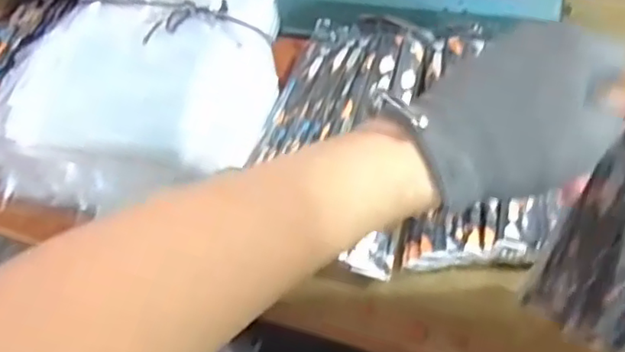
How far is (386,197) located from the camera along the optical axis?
226 mm

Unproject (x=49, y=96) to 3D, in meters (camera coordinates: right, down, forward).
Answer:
(-0.225, -0.072, 0.579)

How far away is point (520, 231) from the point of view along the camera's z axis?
490mm

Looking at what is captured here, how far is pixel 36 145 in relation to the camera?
1.902ft

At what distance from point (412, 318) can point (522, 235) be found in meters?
0.117

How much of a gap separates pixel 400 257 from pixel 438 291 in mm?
44

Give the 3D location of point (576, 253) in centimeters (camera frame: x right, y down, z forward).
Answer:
(16.9, 5.0, 36.0)

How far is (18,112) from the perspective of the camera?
1.892ft

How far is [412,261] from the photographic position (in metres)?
0.519

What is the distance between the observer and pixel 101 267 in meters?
0.240

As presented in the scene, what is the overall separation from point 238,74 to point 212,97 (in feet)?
0.106

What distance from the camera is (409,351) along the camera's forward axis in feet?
1.637

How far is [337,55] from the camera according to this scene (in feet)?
2.004

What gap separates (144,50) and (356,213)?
1.415ft

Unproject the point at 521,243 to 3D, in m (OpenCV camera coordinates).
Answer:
(0.179, 0.058, 0.488)

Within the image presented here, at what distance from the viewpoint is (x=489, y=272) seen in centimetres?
52.1

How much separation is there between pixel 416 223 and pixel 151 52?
298mm
